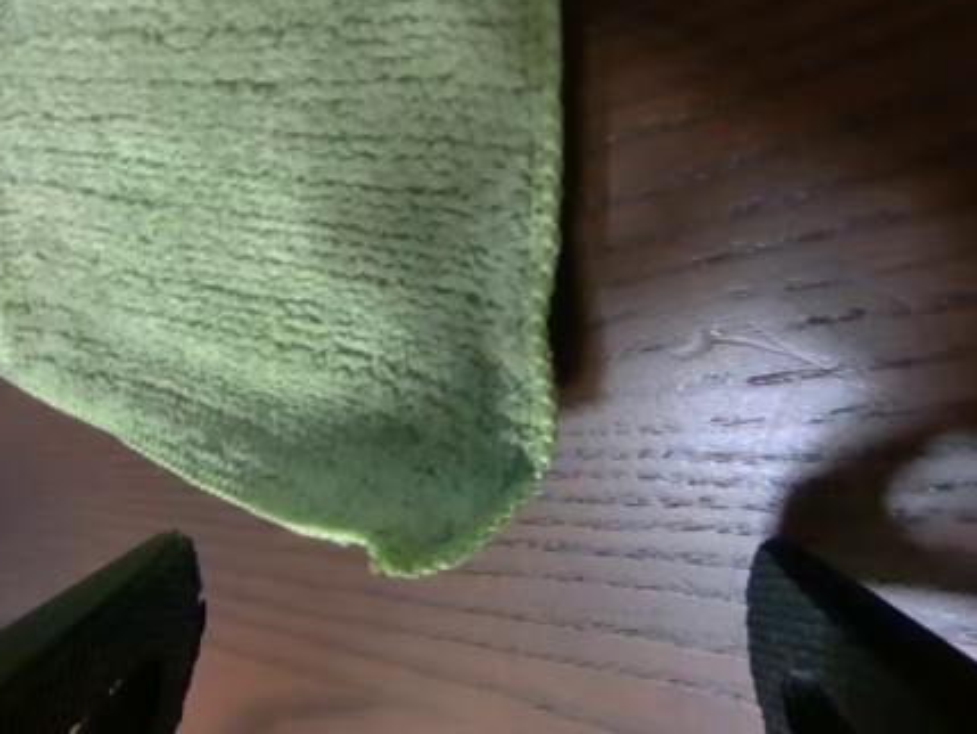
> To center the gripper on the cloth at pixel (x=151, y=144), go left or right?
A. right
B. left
B
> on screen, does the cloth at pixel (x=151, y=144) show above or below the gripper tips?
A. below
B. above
B
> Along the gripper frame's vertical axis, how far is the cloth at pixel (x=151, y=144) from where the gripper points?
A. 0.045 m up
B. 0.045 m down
A
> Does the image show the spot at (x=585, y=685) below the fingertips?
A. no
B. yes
B
